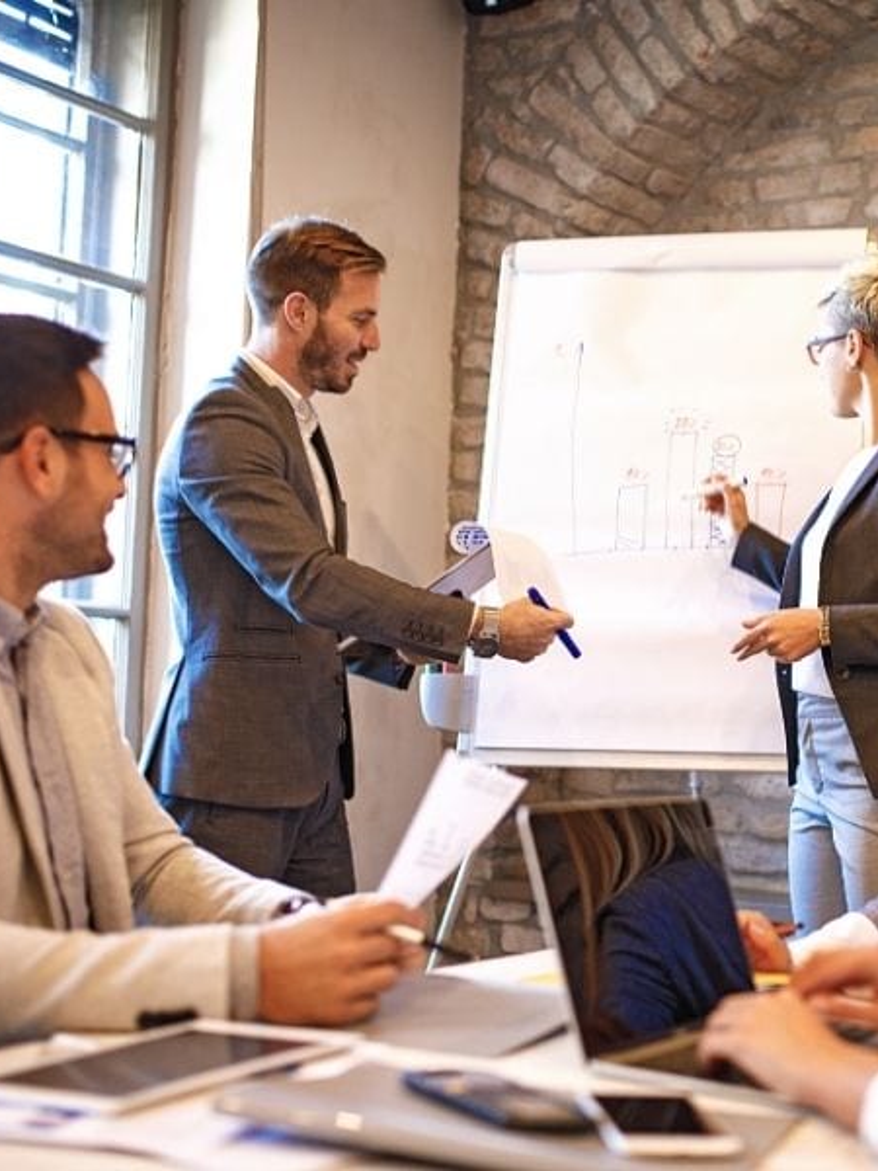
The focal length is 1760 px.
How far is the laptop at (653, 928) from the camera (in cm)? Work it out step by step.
Edges: (605, 797), (684, 1083)
Actual size ≈ 24.6 cm
Apparent size = √((684 − 605)² + (1083 − 797)²) = 297 px
Distance from the camera = focal length × actual size ÷ apparent size = 1760 × 24.6 ÷ 297 = 145.8 cm
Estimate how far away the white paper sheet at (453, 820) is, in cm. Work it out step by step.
Edges: (487, 762), (414, 908)
Actual size ≈ 14.0 cm
Apparent size = √((487 − 414)² + (908 − 762)²) = 163 px
Distance from the camera = focal length × actual size ÷ apparent size = 1760 × 14.0 ÷ 163 = 151.2 cm
